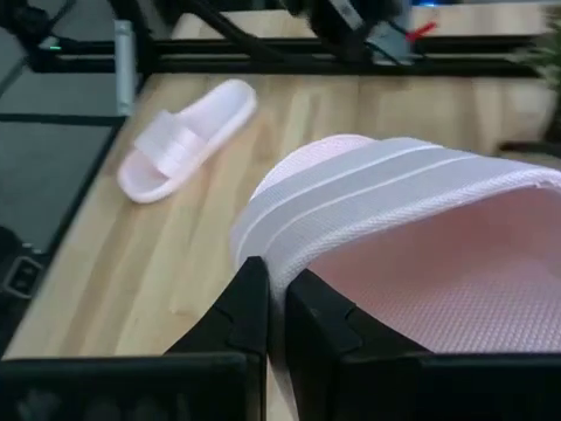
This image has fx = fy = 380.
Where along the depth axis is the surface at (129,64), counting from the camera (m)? about 0.625 m
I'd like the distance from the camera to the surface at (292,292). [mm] about 85 mm
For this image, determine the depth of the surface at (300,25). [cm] about 70.7 cm
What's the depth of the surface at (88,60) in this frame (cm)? about 71.8 cm
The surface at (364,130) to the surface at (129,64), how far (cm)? about 40.5 cm
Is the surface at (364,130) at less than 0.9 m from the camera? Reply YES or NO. YES
